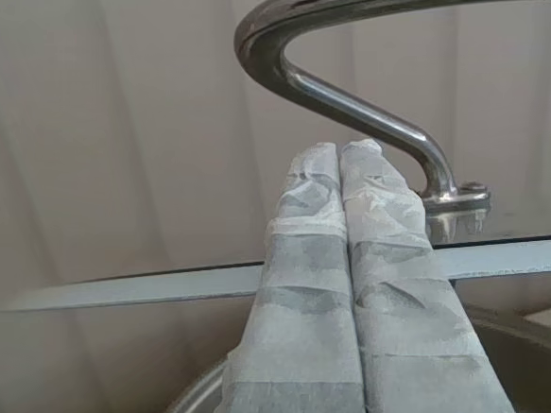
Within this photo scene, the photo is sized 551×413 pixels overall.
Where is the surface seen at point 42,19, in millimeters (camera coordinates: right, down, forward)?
(-138, -111, 370)

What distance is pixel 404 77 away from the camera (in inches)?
17.34

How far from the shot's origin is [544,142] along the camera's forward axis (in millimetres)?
496

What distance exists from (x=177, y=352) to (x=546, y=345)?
0.28 m

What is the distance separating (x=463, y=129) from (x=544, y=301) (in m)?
0.19

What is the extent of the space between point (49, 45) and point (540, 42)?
1.111 feet

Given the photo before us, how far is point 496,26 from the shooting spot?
1.431 ft

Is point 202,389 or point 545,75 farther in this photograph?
point 545,75

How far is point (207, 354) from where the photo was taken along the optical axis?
51.9cm

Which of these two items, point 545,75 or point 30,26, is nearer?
point 30,26

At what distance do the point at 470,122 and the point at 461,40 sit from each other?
0.07 meters

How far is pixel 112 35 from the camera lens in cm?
38.4

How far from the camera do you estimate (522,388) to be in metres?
0.40

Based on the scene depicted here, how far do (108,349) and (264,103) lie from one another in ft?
0.75

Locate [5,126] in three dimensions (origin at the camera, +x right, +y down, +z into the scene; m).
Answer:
(-0.171, -0.051, 0.396)

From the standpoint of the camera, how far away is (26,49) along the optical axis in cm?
37.7

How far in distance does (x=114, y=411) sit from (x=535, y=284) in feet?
1.25

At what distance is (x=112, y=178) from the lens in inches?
16.94

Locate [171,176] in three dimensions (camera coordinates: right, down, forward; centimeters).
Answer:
(-7.3, -2.1, 44.0)

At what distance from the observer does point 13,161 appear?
16.08 inches

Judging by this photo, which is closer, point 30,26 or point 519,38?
point 30,26
